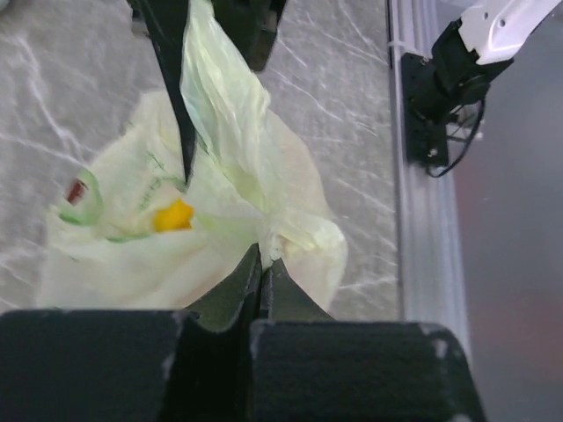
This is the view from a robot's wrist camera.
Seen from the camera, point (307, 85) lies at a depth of 0.508 meters.
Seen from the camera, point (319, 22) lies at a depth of 0.552 meters.
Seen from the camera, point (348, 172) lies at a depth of 0.480 meters.
